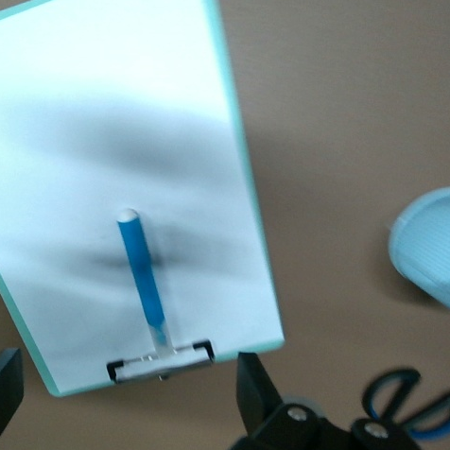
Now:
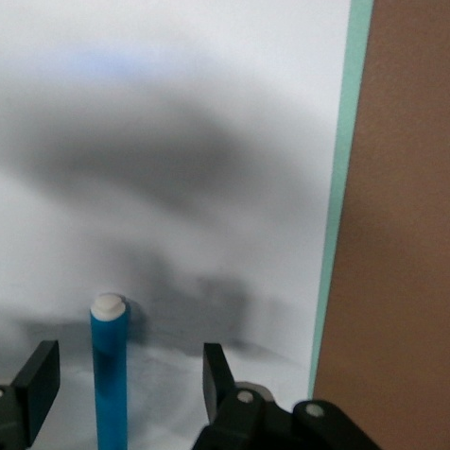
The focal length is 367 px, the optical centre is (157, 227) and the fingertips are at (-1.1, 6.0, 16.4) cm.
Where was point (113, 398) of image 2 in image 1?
[146, 276]
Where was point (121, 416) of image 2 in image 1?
[154, 290]
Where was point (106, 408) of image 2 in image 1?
[143, 284]
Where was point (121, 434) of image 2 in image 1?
[157, 304]
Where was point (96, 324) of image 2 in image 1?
[123, 226]
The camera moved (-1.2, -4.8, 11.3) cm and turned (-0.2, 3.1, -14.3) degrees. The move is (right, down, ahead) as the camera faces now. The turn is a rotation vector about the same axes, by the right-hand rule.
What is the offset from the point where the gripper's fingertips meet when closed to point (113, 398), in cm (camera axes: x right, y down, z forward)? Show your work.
In image 1: (146, 276)
Lens distortion: small
Without the rotation = (146, 276) rotated by (0.2, -3.1, 14.3) degrees = (115, 268)
Shift in y = 268 - 398 = -130 px
Pixels from centre = 268 - 227 = 41 px
Depth = (focal length × move down - pixels from centre × move ahead) / shift = (367 × (-4.8) - 41 × 11.3) / (-130) = (-1761.6 - 463.3) / (-130) = -2224.9 / (-130) = 17.1 cm
Right of the camera = (x - centre x) × depth / focal length = (113 - 157) × 17.1 / 367 = -2.1 cm
Down from the camera = (y - centre y) × depth / focal length = (398 - 227) × 17.1 / 367 = 8.0 cm
From the fingertips = (right, down, depth) - fingertips = (-2.1, 8.0, 17.1) - (-1.1, 6.0, 16.4) = (-1.0, 2.0, 0.7) cm
Between the fingers? no
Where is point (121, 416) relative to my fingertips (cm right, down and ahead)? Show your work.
In image 1: (154, 290)
Lens distortion: small
Without the rotation = (154, 290) rotated by (0.2, -3.1, 14.3) degrees = (119, 284)
Shift in y = 284 - 416 = -132 px
Pixels from centre = 284 - 227 = 57 px
Depth = (focal length × move down - pixels from centre × move ahead) / shift = (367 × (-4.8) - 57 × 11.3) / (-132) = (-1761.6 - 644.1) / (-132) = -2405.7 / (-132) = 18.2 cm
Right of the camera = (x - centre x) × depth / focal length = (121 - 157) × 18.2 / 367 = -1.8 cm
Down from the camera = (y - centre y) × depth / focal length = (416 - 227) × 18.2 / 367 = 9.4 cm
From the fingertips = (right, down, depth) - fingertips = (-1.8, 9.4, 18.2) - (-1.1, 6.0, 16.4) = (-0.7, 3.4, 1.8) cm
Between the fingers? no
